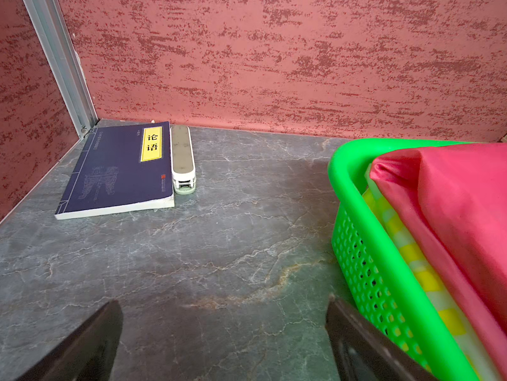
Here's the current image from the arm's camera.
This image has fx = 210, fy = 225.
fingertip-nearest of the red cloth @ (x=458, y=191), the green basket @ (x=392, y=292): the green basket
